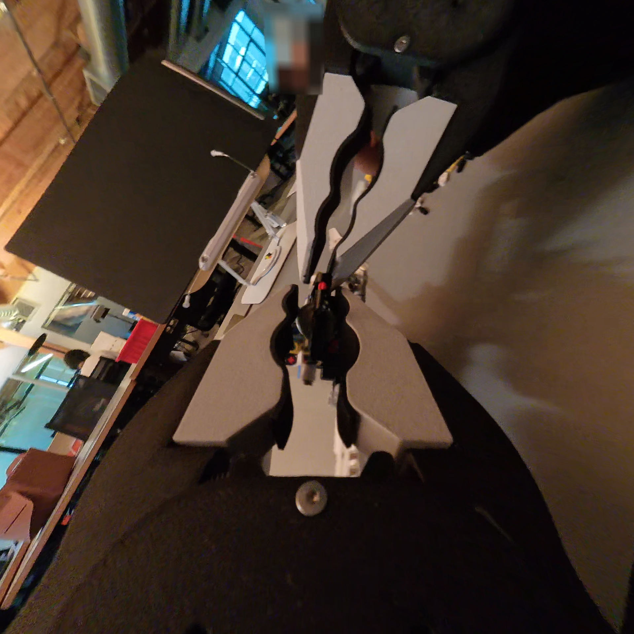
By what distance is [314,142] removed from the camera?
0.134 meters

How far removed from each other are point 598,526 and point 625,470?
26mm

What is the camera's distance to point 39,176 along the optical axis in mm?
4533

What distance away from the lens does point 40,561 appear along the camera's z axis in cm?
148.5

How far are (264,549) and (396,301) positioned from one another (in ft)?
0.786

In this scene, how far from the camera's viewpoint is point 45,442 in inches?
181.28

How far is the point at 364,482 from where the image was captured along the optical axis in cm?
5.3

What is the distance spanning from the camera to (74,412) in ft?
6.686

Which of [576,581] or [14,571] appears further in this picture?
[14,571]

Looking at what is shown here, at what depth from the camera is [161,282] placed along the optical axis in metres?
0.476

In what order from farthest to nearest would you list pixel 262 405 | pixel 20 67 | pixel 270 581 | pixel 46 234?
1. pixel 20 67
2. pixel 46 234
3. pixel 262 405
4. pixel 270 581

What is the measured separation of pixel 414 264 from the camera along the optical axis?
26.7 centimetres

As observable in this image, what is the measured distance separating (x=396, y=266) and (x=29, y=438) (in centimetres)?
693.0

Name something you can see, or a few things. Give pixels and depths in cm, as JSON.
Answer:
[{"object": "table", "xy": [514, 240], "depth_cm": 19.7}]

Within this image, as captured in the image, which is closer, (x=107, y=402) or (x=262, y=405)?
(x=262, y=405)

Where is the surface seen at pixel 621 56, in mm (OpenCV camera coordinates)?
(181, -155, 158)

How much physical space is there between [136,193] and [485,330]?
0.584 m

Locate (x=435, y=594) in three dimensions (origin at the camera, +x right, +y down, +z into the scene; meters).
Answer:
(0.018, 0.041, 0.040)
